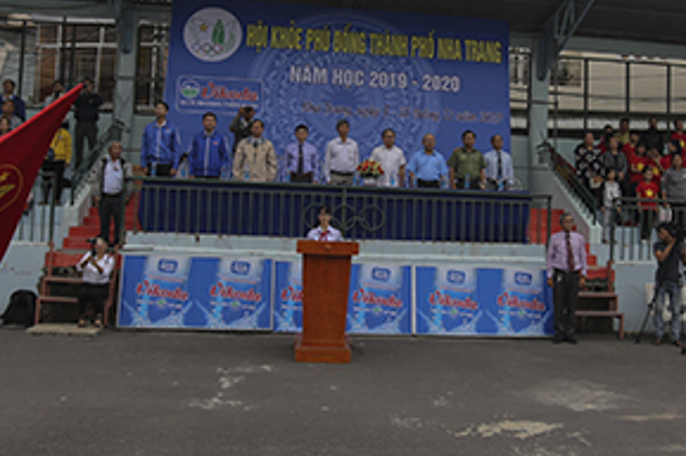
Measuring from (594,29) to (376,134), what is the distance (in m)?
5.84

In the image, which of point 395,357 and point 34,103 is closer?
point 395,357

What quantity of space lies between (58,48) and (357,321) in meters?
10.2

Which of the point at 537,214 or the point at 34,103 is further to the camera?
the point at 34,103

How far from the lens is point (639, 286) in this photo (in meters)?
12.9

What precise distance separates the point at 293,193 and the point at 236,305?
2.19 metres

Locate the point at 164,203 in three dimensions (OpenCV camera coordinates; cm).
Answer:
(-274, -41, 1299)

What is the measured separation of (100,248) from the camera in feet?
38.4

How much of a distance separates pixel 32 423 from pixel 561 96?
15.2 metres

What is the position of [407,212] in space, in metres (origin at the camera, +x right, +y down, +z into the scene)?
(1.03, -0.26, 12.98)

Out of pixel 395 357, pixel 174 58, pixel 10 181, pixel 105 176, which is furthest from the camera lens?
pixel 174 58

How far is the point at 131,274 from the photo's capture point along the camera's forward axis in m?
11.8

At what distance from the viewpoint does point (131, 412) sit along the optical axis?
698 cm

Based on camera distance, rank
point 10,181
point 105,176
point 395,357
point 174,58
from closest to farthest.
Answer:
point 10,181 → point 395,357 → point 105,176 → point 174,58

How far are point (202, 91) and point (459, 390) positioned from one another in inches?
415

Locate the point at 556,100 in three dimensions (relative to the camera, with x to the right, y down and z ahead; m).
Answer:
(5.03, -2.99, 18.87)

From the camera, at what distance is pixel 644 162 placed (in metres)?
15.5

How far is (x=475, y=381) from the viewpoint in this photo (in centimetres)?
868

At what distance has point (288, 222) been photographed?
1309cm

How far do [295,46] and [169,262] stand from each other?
6.92 metres

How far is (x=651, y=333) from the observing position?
12.4 meters

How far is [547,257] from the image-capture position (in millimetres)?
12087
